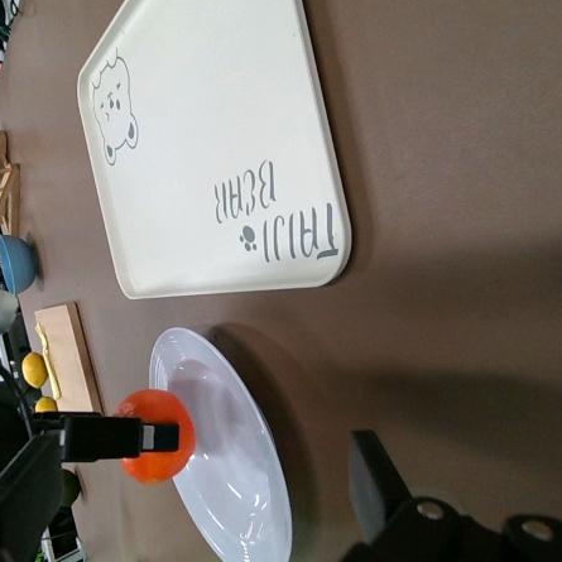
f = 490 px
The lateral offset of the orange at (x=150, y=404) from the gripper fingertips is six centimetres left.
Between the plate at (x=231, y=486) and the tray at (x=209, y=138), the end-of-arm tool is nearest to the tray.
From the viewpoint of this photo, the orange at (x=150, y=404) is forty centimetres away.
